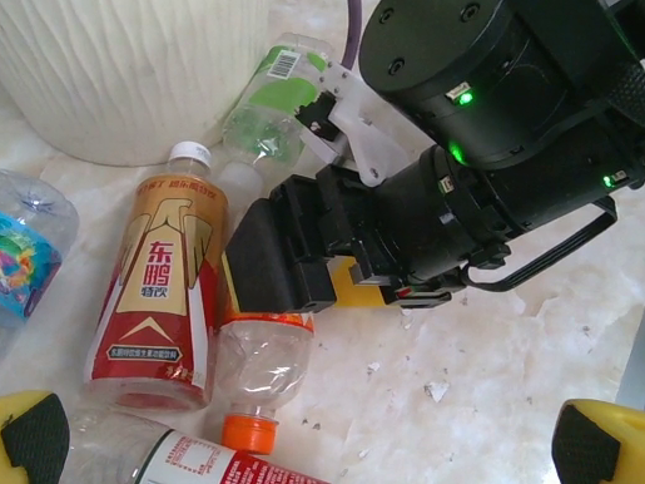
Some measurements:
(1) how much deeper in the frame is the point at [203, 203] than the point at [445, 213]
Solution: 9.3 centimeters
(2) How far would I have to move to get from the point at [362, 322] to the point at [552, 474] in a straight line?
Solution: 14.5 centimeters
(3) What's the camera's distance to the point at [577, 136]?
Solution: 18.4 centimeters
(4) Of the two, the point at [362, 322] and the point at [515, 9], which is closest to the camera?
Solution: The point at [515, 9]
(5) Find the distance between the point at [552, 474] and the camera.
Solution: 29.8 centimeters
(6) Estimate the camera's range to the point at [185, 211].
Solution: 30.4 centimeters
